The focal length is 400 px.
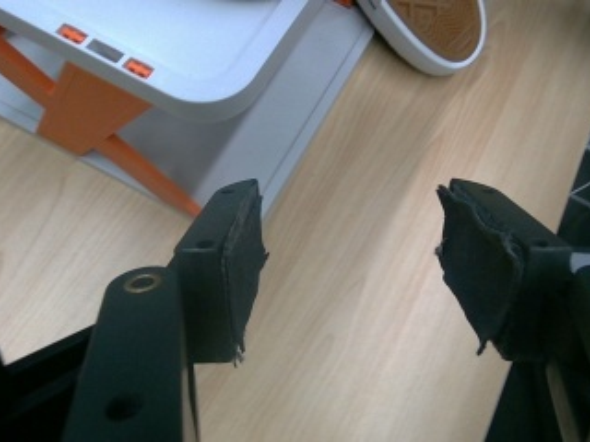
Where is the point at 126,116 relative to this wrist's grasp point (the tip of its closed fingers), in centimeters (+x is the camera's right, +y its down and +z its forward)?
(-8.6, -4.0, 7.2)

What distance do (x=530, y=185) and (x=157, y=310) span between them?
346mm

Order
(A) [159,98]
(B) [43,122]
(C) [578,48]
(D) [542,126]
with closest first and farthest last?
1. (A) [159,98]
2. (B) [43,122]
3. (D) [542,126]
4. (C) [578,48]

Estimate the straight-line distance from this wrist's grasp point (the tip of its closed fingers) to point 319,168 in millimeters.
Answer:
219

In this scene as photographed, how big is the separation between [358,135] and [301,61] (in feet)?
0.266

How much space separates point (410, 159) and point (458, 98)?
0.266ft

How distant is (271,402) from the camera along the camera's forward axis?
0.879ft

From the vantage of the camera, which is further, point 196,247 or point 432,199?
point 432,199

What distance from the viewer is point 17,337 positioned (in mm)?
273

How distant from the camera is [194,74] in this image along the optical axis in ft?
0.472

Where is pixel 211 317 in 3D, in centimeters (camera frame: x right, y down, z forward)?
(-1.7, 2.0, 8.4)

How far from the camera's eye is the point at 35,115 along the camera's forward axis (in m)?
0.319

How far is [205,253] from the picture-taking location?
0.264 ft

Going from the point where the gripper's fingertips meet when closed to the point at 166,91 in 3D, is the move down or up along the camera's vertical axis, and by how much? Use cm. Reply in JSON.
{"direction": "up", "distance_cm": 4.0}

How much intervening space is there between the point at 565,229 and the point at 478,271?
0.340m

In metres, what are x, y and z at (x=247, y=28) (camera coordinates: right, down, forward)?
(-0.017, -0.072, 0.151)

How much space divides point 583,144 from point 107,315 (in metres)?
0.412

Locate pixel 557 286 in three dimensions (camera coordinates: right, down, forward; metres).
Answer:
(0.051, 0.013, 0.074)

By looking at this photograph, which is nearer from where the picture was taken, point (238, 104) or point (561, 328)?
point (561, 328)

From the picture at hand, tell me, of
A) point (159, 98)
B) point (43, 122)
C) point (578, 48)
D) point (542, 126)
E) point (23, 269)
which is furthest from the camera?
point (578, 48)

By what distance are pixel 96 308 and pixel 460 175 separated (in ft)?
0.962

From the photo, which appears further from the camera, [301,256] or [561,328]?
[301,256]

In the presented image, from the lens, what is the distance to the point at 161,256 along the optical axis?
0.294 metres

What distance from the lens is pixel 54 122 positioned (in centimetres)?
24.7

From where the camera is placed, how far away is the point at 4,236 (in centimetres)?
29.3

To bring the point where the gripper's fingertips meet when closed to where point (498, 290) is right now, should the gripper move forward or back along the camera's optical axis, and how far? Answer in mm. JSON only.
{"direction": "back", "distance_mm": 27}

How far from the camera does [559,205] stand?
324mm
